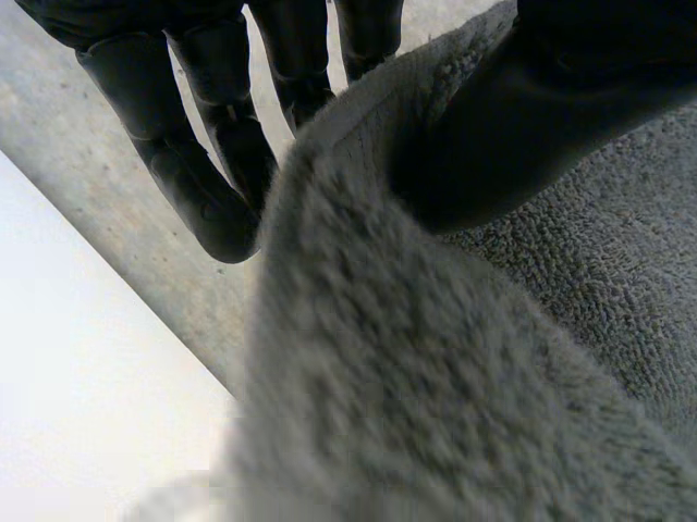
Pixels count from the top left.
measured distance pixel (x=92, y=191) to pixel (x=271, y=137) (inches): 11.9
pixel (x=141, y=266) camera range (inches): 27.0
pixel (x=47, y=457) depth (from camera) (inches): 25.1
pixel (x=154, y=406) distance from viewpoint (inches): 25.7
pixel (x=271, y=137) depth value (inches): 26.7
camera-to-pixel (x=29, y=204) distance (inches): 25.9
